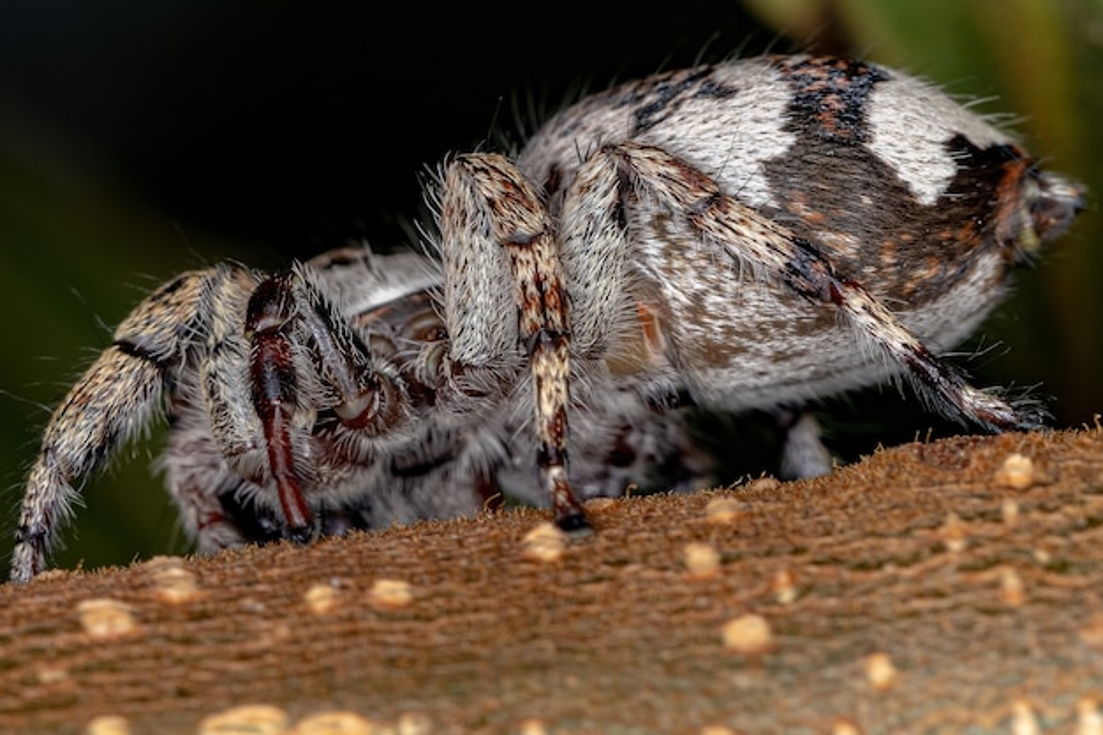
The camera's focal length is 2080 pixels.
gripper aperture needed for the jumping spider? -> 4 millimeters
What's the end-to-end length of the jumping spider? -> 12 millimeters
